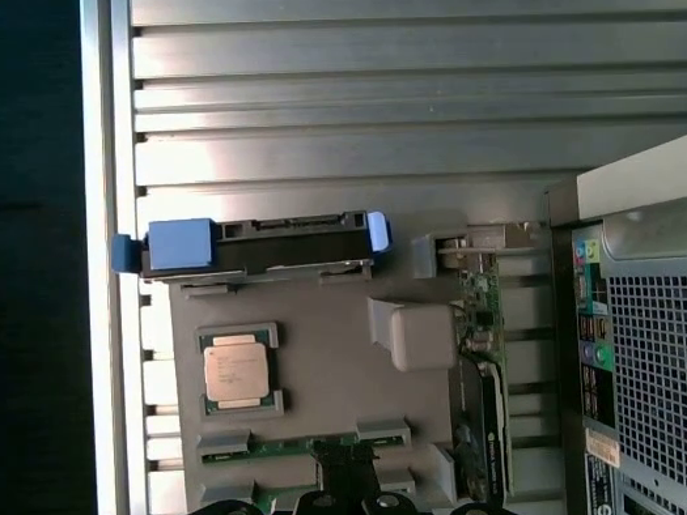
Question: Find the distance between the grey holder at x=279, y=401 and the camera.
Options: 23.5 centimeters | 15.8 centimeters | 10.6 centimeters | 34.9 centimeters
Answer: 34.9 centimeters

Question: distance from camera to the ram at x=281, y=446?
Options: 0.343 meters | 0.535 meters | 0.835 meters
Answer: 0.343 meters

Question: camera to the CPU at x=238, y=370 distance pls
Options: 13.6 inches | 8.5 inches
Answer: 13.6 inches

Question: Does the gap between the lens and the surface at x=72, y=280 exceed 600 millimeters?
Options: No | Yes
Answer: Yes

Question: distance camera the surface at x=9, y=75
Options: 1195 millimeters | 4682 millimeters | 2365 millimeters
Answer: 1195 millimeters

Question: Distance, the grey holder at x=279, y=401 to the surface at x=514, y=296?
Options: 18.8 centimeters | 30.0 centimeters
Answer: 18.8 centimeters

